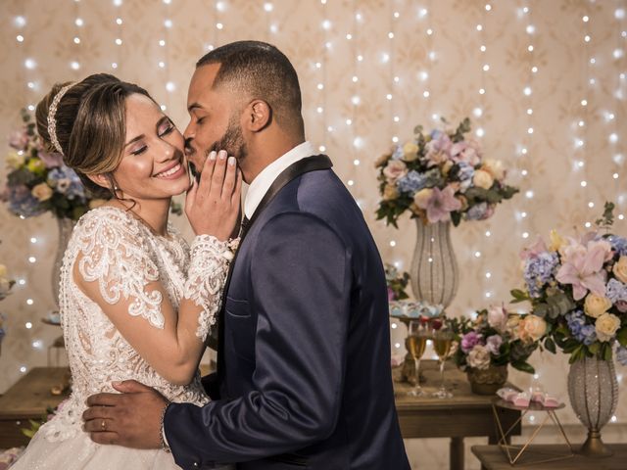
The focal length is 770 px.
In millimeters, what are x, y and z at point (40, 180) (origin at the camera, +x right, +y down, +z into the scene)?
(-1179, -235, 3336)

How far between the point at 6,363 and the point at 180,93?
6.31ft

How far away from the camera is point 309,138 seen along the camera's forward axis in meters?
4.73

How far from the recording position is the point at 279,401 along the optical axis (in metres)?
1.43

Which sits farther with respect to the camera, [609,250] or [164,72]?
[164,72]

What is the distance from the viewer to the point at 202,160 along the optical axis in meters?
1.82

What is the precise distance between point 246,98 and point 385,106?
3.15 m

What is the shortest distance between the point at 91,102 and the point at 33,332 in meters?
3.04

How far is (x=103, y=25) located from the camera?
179 inches

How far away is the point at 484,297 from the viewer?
195 inches

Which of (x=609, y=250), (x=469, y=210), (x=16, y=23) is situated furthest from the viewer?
(x=16, y=23)

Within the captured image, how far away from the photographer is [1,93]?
14.8ft

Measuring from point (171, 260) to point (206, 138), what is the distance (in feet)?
1.38

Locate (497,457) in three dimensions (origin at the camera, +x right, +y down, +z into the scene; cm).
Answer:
(64, 78, 271)

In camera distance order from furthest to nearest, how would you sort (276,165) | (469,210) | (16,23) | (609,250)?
1. (16,23)
2. (469,210)
3. (609,250)
4. (276,165)

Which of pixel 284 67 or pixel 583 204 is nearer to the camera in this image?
pixel 284 67

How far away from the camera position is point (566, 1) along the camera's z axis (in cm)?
488

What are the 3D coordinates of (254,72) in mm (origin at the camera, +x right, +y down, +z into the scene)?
(-133, -364, 1731)

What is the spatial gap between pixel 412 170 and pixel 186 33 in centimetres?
192

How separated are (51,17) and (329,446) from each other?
147 inches

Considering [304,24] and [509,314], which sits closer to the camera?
[509,314]

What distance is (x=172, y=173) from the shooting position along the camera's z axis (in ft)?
6.46

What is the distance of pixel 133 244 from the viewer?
185cm
